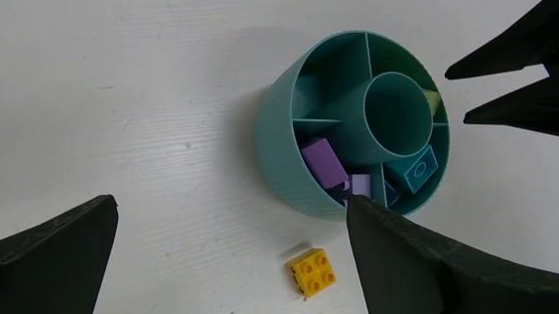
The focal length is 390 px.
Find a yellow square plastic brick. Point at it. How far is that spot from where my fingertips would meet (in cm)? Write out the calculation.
Where the fingertips would meet: at (228, 204), depth ≈ 14.9 cm
Yellow square plastic brick: at (313, 274), depth ≈ 33.9 cm
Ahead = object depth − fingertip depth = 33.9 − 14.9 = 19.0 cm
Right of the fingertips ≈ 6.6 cm
Down from the fingertips ≈ 8.3 cm
Straight-line distance = √(ahead² + right² + down²) = √(19.0² + 6.6² + 8.3²) = 21.8 cm
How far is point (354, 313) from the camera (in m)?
0.368
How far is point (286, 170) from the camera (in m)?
0.289
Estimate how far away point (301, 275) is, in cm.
33.6
